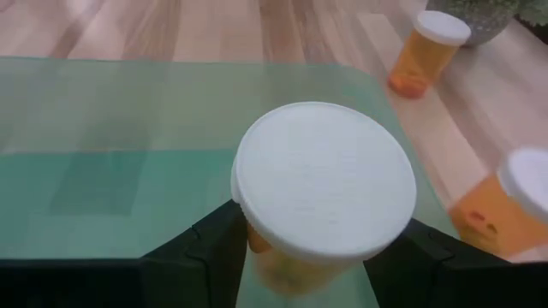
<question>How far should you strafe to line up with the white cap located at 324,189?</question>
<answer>0.002m to the right</answer>
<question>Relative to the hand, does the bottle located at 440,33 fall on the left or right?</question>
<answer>right</answer>
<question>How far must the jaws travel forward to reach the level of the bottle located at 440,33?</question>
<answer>0.145m</answer>
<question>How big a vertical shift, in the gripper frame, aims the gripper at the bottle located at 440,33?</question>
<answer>0.070m up</answer>
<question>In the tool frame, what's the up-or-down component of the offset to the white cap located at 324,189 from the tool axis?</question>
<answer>0.022m up</answer>
